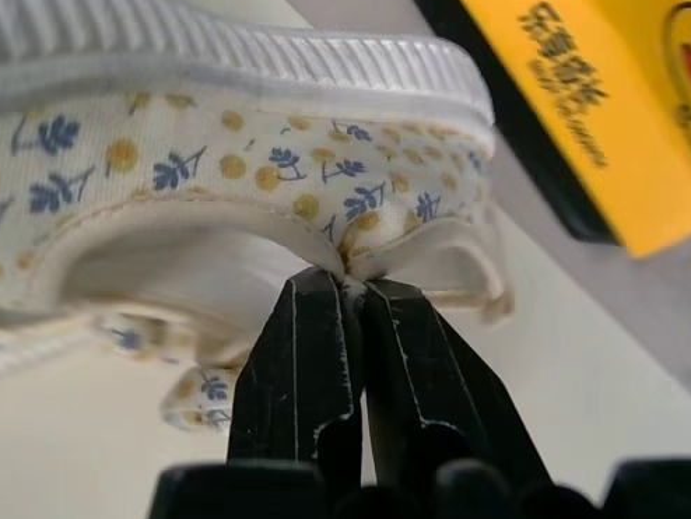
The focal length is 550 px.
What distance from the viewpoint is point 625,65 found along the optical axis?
0.806 ft

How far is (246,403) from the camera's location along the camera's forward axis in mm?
66

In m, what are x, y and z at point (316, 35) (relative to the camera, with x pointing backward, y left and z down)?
(-0.134, 0.007, -0.054)

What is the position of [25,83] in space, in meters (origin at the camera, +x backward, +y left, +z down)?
(-0.108, 0.065, -0.036)

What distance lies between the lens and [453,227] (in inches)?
4.74

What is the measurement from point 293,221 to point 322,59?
0.048m

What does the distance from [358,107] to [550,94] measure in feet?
0.566

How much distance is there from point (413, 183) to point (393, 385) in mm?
55

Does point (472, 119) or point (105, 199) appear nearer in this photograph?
point (105, 199)

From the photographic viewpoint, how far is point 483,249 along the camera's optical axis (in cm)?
13.3

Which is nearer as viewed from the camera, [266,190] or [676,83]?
[266,190]

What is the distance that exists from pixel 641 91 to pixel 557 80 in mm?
35

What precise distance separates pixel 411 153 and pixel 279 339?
0.217 feet

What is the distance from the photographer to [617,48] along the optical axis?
24.3cm

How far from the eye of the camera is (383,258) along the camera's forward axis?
0.106m

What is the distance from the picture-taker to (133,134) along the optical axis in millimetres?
101

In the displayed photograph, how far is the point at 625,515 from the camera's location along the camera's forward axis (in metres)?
0.055

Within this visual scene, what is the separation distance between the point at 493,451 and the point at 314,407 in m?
0.021

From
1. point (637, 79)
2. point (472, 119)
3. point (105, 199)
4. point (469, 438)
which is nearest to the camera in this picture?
point (469, 438)

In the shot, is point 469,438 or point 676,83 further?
point 676,83

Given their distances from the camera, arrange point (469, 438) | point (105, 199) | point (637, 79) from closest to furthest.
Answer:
point (469, 438) < point (105, 199) < point (637, 79)

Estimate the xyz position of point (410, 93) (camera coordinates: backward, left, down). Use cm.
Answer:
(-14.0, -1.6, -4.2)

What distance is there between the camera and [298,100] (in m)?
0.125
